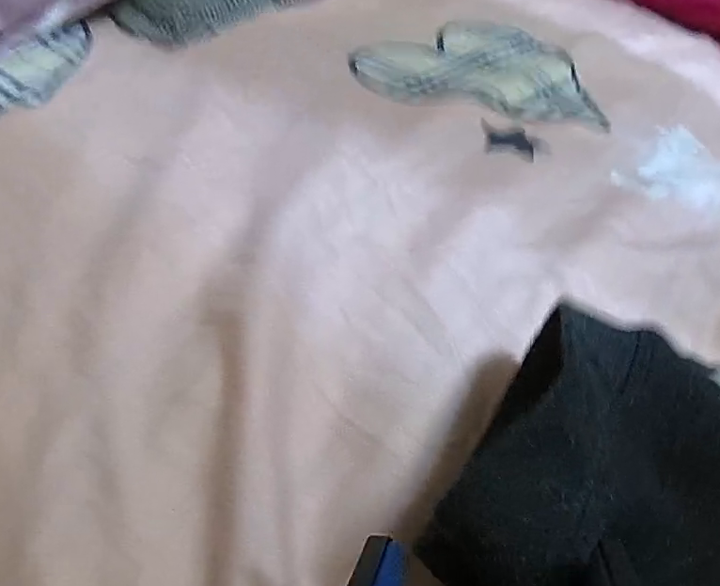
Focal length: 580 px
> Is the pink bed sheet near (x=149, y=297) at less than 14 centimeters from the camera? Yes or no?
no
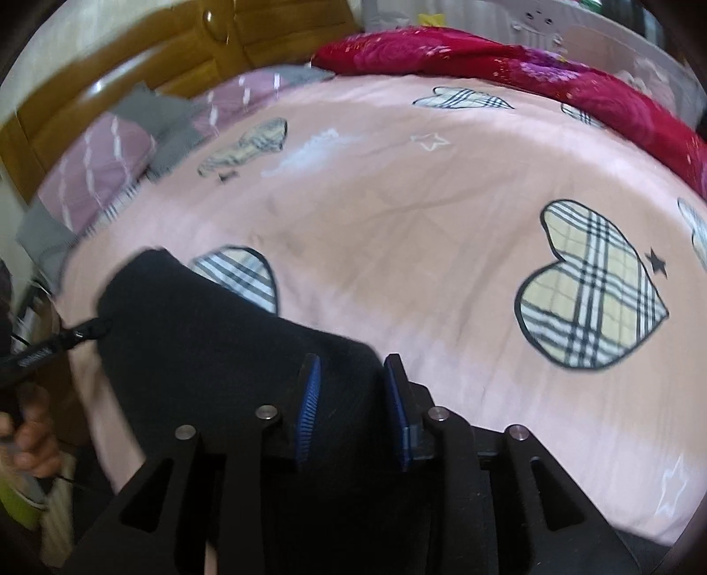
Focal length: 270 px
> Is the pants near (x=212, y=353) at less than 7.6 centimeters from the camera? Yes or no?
no
